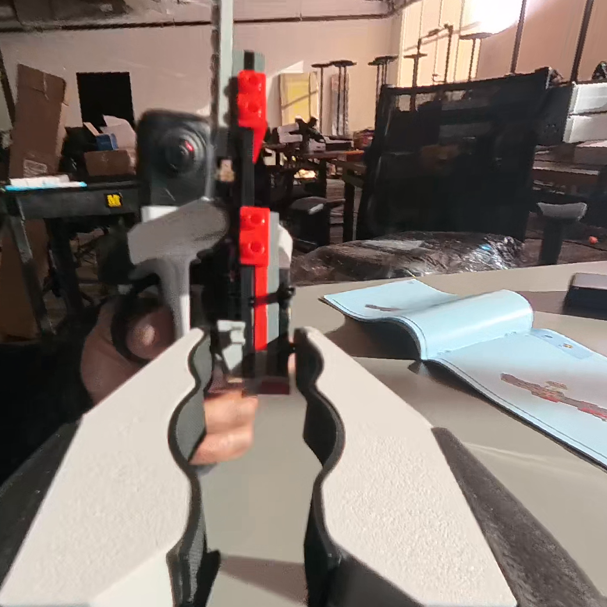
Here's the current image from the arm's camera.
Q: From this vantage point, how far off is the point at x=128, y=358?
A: 0.208 meters.
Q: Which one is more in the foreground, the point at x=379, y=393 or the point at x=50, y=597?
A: The point at x=50, y=597.
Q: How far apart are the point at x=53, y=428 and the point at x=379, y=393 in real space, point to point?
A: 0.257 meters.
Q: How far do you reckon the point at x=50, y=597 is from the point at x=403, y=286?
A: 0.550 meters.
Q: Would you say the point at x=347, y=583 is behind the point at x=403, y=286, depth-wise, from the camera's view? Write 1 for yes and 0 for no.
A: 0
